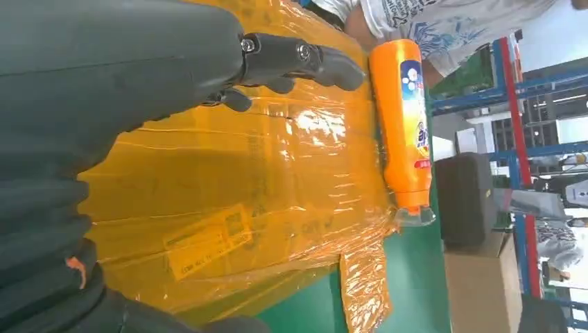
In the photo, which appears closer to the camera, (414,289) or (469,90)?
(414,289)

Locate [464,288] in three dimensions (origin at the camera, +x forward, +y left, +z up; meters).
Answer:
(0.702, -0.399, -0.289)

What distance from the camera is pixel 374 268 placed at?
1.459 feet

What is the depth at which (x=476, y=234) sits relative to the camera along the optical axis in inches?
27.27

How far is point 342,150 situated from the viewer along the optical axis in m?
0.41

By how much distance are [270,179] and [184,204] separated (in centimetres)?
9.2

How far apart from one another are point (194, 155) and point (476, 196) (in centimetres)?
68.7

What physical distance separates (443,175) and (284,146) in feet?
1.85

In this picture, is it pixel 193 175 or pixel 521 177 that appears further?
pixel 521 177

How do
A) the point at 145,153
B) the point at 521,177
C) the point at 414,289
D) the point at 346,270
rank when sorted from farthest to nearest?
1. the point at 521,177
2. the point at 414,289
3. the point at 346,270
4. the point at 145,153

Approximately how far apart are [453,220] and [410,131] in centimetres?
37.9

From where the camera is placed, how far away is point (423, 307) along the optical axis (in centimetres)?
59.0

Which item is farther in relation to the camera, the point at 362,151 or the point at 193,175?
the point at 362,151

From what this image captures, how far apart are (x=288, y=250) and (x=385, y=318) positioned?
262 millimetres

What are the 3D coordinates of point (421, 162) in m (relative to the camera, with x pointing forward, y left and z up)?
(0.456, -0.190, 0.009)

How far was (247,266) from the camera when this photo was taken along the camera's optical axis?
0.26m

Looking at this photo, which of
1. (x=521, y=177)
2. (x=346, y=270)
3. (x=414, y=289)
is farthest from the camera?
(x=521, y=177)

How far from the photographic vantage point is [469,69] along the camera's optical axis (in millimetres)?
2286

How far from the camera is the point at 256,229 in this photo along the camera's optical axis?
27.1 centimetres

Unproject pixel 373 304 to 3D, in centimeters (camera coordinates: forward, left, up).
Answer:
(42.9, -11.0, -19.9)

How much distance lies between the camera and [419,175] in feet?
1.51

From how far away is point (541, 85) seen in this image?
79.31 inches

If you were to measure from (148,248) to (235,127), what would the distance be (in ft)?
0.40
